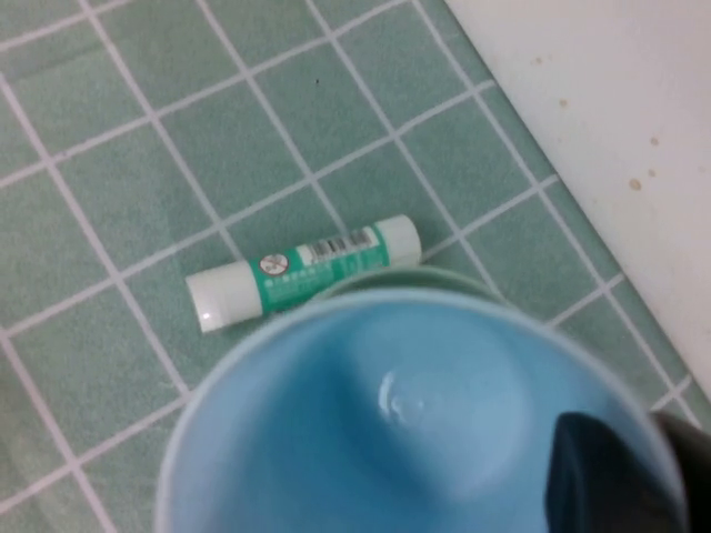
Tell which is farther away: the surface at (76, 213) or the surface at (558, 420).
the surface at (76, 213)
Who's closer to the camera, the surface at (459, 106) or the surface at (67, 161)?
the surface at (67, 161)
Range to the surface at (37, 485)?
8.6 inches
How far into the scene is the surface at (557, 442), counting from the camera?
4.3 inches
